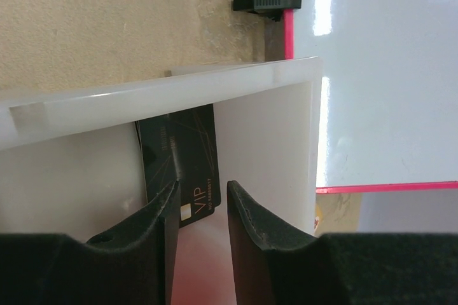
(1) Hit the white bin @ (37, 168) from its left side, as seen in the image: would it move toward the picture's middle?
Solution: yes
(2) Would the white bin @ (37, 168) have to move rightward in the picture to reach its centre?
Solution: yes
